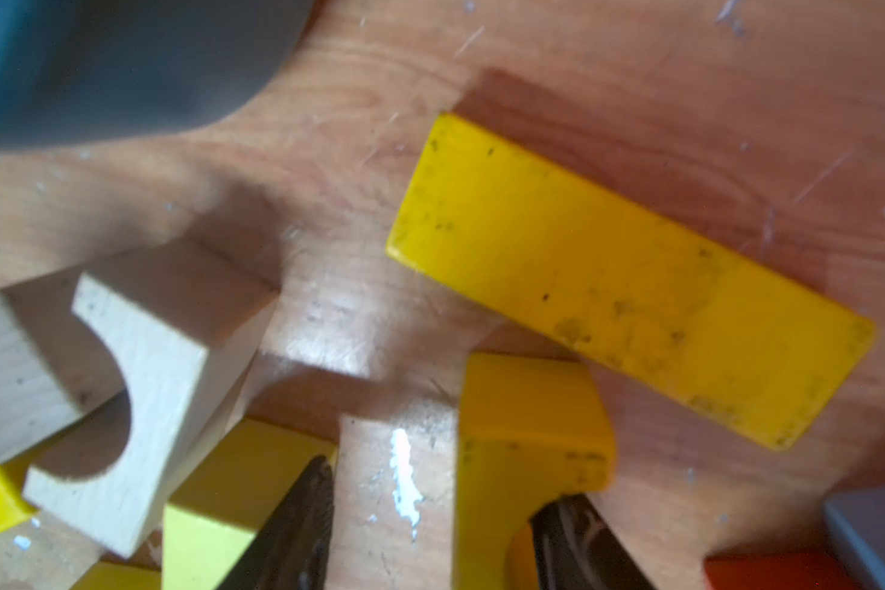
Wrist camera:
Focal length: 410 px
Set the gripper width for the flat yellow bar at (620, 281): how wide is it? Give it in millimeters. roughly 29 mm
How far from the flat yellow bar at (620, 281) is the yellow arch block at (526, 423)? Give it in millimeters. Just about 31 mm.
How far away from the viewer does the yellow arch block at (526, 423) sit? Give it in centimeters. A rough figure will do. It's 8 cm away.
